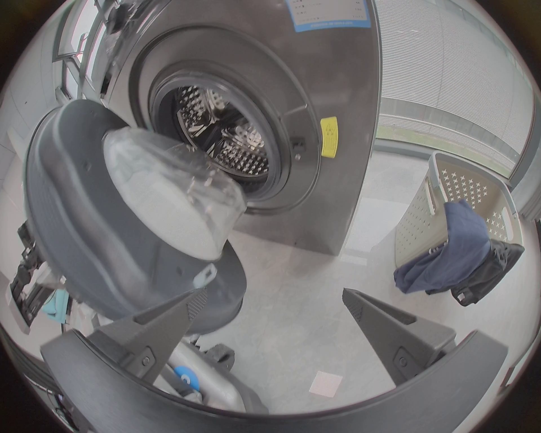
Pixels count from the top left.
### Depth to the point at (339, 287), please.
46.9 centimetres.

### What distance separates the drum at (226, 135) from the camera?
57.7 centimetres.

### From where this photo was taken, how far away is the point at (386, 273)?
43.5 centimetres.

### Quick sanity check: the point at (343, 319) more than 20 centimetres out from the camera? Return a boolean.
True

